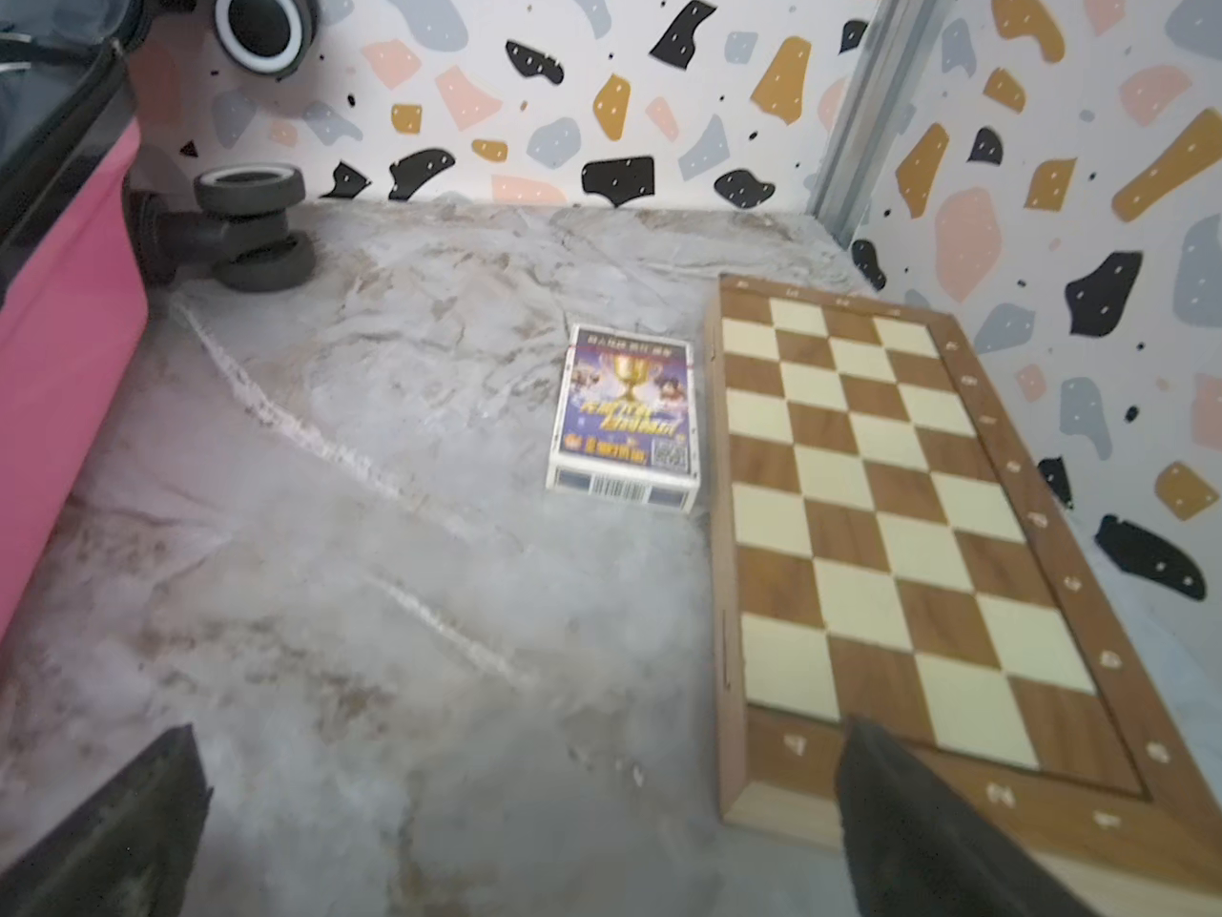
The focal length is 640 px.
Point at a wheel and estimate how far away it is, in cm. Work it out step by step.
Pixel: (238, 191)
Edges: (196, 196), (305, 184)
Size in pixels = sqrt((305 - 196)^2 + (196 - 184)^2) = 110 px
Real size ≈ 5.2 cm
Depth = focal length * real size / size in pixels = 640 * 5.2 / 110 = 30.3 cm
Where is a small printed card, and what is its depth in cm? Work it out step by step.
Pixel: (626, 433)
Edges: (559, 404), (696, 427)
Size in pixels = sqrt((696 - 559)^2 + (427 - 404)^2) = 139 px
Real size ≈ 5.7 cm
Depth = focal length * real size / size in pixels = 640 * 5.7 / 139 = 26.2 cm
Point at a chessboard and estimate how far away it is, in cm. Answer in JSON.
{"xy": [906, 593], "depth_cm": 20.2}
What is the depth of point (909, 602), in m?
0.20
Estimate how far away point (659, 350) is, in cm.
30.3
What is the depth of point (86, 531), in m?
0.23
